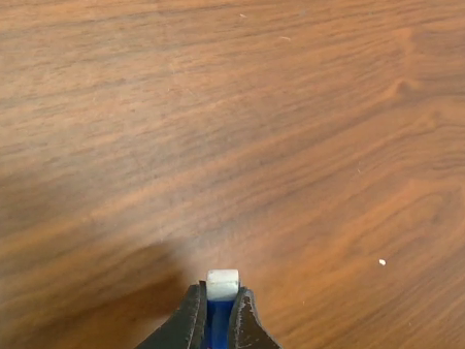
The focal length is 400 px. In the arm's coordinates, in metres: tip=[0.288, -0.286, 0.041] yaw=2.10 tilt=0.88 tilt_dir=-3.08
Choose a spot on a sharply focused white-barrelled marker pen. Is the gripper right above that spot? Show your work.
Sharply focused white-barrelled marker pen: at (222, 283)
Where the gripper would land: (191, 282)
Error right in the picture: about -0.003 m
Error up in the picture: about 0.007 m
Picture right, in the arm's axes = (cos(yaw), sin(yaw)) = (cos(2.10), sin(2.10)) = (-0.505, 0.863)
Picture up, in the arm's axes = (-sin(yaw), cos(yaw)) = (-0.863, -0.505)
Move = error right * picture right + error up * picture up = -0.003 * (-0.505, 0.863) + 0.007 * (-0.863, -0.505) = (-0.005, -0.006) m
Target = tip + move = (0.288, -0.286) + (-0.005, -0.006) = (0.283, -0.292) m
Length of the move = sqrt((-0.005)^2 + (-0.006)^2) = 0.008 m
Lined up (within 0.02 m)? 0.008 < 0.02, so yes
